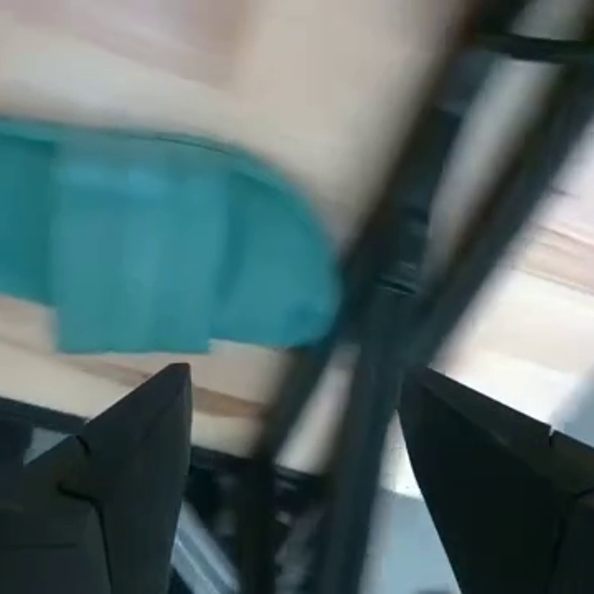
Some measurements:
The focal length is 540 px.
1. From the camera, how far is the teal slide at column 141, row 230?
224 mm
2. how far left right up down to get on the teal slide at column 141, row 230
left: 59 mm, up: 1 mm
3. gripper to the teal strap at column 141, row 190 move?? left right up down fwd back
left: 59 mm, up: 18 mm, forward: 125 mm
